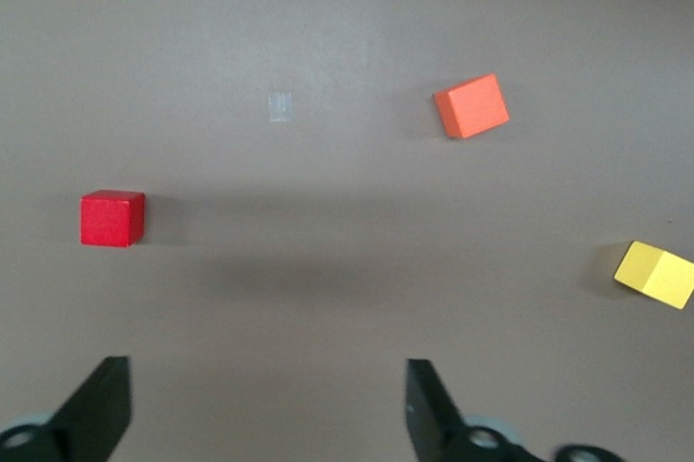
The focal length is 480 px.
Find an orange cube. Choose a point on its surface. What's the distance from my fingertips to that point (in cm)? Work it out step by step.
Where the fingertips would meet: pixel (269, 371), depth ≈ 16.4 cm
Orange cube: pixel (470, 106), depth ≈ 47.1 cm
Ahead = object depth - fingertip depth = 47.1 - 16.4 = 30.7 cm
Right of the fingertips ≈ 17.8 cm
Down from the fingertips ≈ -14.4 cm
Distance = sqrt(ahead^2 + right^2 + down^2) = sqrt(30.7^2 + 17.8^2 + (-14.4)^2) = 38.3 cm
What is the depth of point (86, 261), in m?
0.529
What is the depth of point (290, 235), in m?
0.529
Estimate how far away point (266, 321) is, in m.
0.544
